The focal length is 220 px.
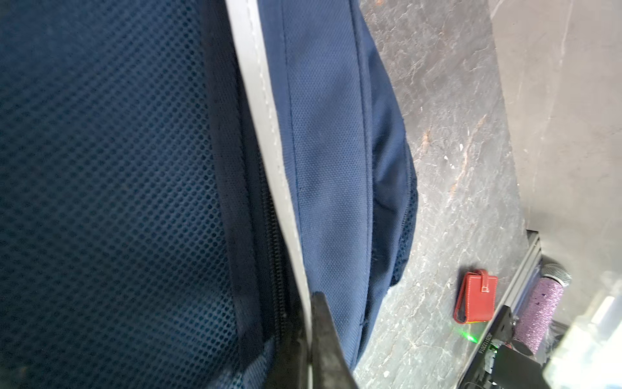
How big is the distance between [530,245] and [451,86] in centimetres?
45.6

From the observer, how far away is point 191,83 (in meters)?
0.07

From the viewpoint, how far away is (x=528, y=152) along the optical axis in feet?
1.56

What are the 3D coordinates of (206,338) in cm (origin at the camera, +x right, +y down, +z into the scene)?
(-3.7, 5.0, 7.7)

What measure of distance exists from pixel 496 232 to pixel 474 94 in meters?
0.25

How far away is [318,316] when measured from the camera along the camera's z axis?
8.1 cm

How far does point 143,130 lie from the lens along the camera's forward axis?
0.07m

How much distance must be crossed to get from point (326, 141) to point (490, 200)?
0.45 metres

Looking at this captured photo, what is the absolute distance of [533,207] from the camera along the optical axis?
20.42 inches

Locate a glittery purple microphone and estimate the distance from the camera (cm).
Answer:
(545, 303), 47.8 cm

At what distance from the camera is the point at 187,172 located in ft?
0.24

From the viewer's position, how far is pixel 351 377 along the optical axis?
60 mm

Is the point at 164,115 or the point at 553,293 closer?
the point at 164,115

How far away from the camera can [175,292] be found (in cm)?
7.4

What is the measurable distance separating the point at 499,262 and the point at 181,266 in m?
0.56

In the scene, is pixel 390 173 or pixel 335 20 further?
pixel 390 173

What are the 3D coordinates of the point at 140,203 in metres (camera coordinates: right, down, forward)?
(-0.054, 0.005, 0.068)

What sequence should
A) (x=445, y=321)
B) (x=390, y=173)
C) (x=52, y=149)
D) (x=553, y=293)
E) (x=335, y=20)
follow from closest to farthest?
1. (x=52, y=149)
2. (x=335, y=20)
3. (x=390, y=173)
4. (x=445, y=321)
5. (x=553, y=293)
